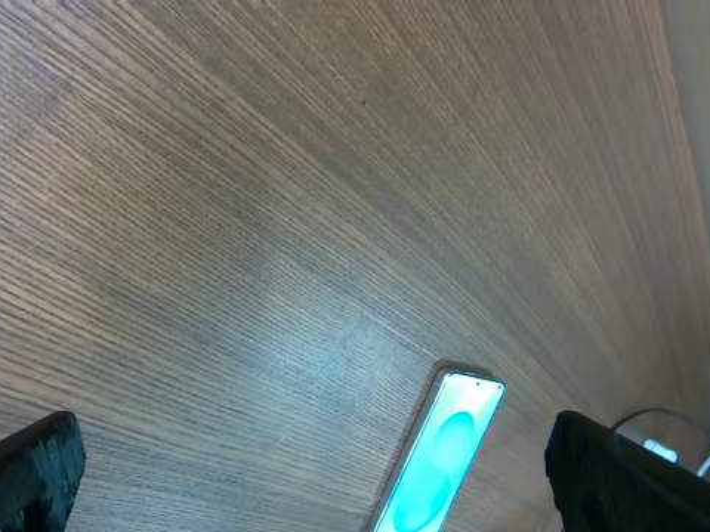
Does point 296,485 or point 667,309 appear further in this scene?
point 667,309

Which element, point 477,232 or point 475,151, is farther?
point 477,232

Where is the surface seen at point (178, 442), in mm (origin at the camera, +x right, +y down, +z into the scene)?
(-78, 78, 206)

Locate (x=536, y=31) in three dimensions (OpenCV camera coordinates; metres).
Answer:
(0.099, -0.129, 0.270)

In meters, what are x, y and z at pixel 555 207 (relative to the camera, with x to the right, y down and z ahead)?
(0.133, -0.039, 0.330)

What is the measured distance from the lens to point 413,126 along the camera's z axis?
236 mm

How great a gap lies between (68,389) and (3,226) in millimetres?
65

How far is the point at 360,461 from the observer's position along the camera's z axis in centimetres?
28.5

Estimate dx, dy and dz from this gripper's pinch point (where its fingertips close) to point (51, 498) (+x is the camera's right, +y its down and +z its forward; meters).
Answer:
(-0.045, 0.007, -0.015)

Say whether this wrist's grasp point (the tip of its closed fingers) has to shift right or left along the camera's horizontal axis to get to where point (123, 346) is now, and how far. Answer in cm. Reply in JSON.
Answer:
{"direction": "left", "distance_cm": 8.1}

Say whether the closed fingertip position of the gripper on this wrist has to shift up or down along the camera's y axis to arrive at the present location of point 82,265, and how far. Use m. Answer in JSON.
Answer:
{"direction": "up", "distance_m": 0.034}

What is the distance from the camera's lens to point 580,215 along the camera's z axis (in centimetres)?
35.3

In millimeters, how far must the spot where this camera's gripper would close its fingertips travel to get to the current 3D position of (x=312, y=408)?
160

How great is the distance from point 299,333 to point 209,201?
7.9 cm

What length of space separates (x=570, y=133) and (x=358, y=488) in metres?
0.259

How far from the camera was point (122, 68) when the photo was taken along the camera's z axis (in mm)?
153

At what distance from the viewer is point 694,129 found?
16.40 inches

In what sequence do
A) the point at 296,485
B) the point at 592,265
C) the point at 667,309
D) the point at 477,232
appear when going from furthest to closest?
the point at 667,309 → the point at 592,265 → the point at 477,232 → the point at 296,485

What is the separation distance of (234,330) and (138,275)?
4.9 cm

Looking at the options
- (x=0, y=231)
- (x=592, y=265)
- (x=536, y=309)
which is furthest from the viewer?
(x=592, y=265)

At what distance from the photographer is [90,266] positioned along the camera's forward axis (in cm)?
16.4

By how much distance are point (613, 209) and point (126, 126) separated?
35.2cm

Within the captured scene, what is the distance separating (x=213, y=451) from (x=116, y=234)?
113mm

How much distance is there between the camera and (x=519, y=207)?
30.6cm

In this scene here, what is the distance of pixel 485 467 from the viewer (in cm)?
37.8

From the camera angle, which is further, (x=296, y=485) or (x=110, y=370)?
(x=296, y=485)

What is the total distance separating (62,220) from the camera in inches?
6.07
